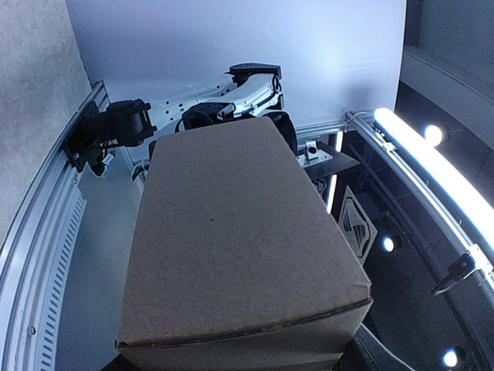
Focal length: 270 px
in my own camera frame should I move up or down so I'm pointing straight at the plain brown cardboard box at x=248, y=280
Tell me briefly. Move up in the image.
